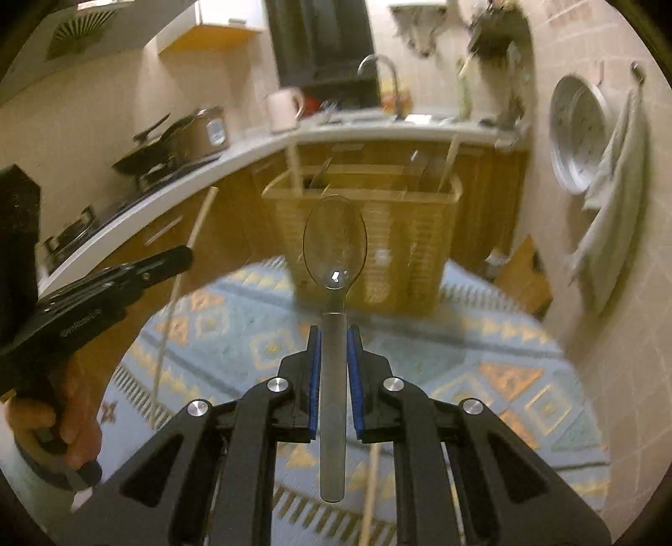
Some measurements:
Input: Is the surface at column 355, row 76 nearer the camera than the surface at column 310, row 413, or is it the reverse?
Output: the surface at column 310, row 413
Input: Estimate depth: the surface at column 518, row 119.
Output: 60.1 cm
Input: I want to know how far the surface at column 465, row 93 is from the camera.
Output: 103.7 cm
